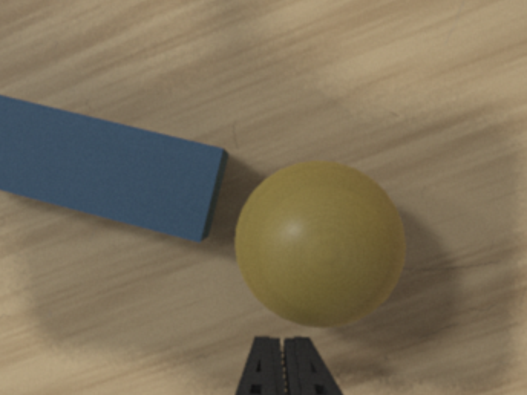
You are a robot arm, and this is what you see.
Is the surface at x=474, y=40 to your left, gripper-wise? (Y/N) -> N
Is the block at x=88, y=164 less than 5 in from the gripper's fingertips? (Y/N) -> Y
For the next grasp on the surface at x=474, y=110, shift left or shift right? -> The answer is right.
